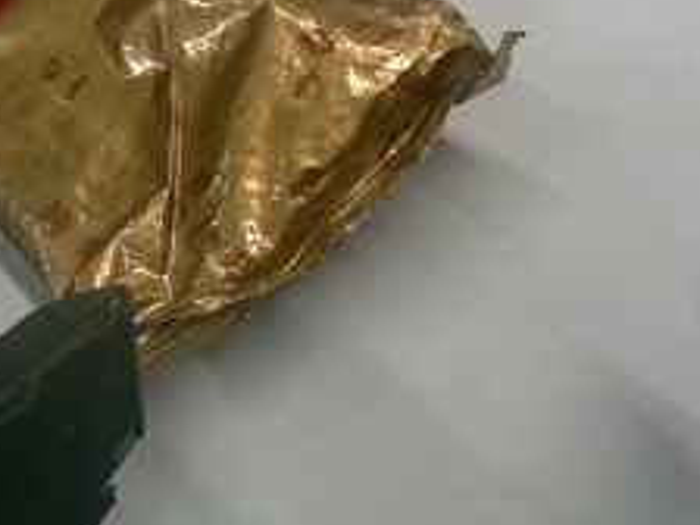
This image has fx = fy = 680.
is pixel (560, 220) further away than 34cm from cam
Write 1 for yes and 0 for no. 0
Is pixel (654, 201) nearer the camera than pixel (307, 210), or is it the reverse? pixel (307, 210)
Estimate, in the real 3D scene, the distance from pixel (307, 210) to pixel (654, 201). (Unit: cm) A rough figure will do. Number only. 8
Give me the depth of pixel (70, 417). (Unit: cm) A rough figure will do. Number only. 7
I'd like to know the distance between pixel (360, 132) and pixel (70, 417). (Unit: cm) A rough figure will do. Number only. 6
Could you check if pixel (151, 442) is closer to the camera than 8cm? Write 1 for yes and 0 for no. 0
